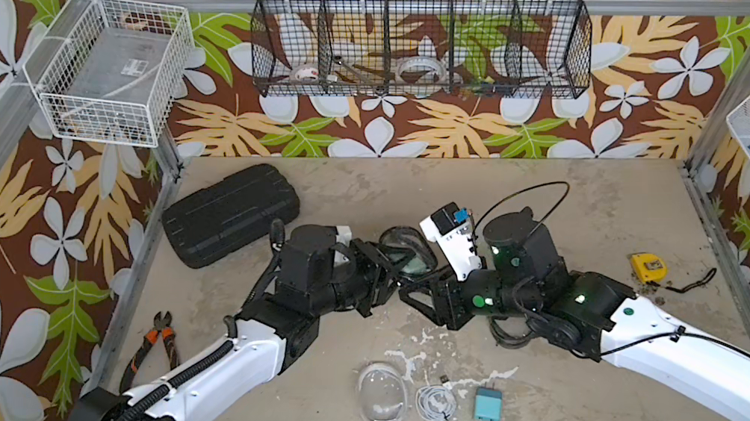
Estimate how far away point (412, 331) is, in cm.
97.6
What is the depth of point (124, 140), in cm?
82.0
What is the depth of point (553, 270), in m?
0.596
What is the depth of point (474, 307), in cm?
66.4
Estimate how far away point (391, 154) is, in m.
1.269
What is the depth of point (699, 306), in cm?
101.1
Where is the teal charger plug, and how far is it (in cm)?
(488, 404), 87.3 cm
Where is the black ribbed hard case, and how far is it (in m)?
(259, 198), 1.098 m
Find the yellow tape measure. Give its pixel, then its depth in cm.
(649, 269), 103.1 cm
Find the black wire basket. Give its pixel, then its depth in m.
(326, 36), 0.985 m
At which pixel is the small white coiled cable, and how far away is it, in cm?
(438, 404), 89.1 cm
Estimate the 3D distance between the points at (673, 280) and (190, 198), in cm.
95.7
